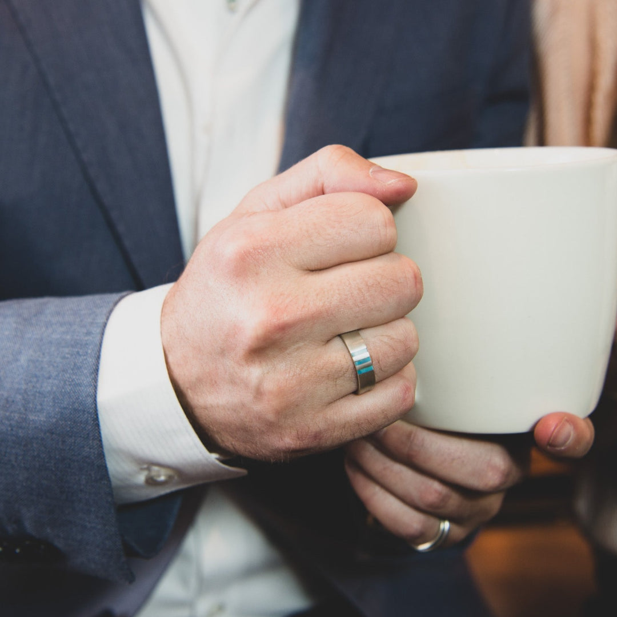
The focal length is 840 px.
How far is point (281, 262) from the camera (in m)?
0.28
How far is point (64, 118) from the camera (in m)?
0.40
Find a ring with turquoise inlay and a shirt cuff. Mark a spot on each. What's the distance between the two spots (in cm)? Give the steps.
Ring with turquoise inlay: at (360, 360), depth: about 28.7 cm
Shirt cuff: at (147, 409), depth: about 31.1 cm
Difference in the image plane: about 8.0 cm
Depth difference = 31.1 - 28.7 = 2.4 cm
Distance = sqrt(difference in the image plane^2 + depth difference^2) = sqrt(8.0^2 + 2.4^2) = 8.4 cm
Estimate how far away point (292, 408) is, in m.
0.29
